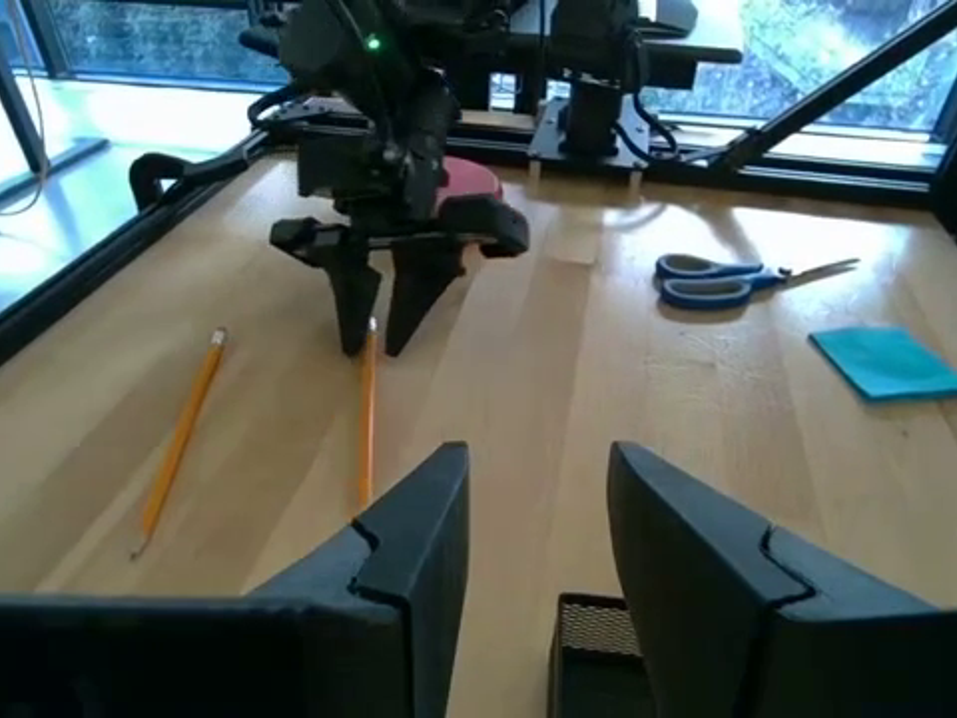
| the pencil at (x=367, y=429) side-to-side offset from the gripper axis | left by 7.3 centimetres |
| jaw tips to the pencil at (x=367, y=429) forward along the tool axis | 26.6 centimetres |
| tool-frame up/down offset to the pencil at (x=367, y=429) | down by 11.8 centimetres |
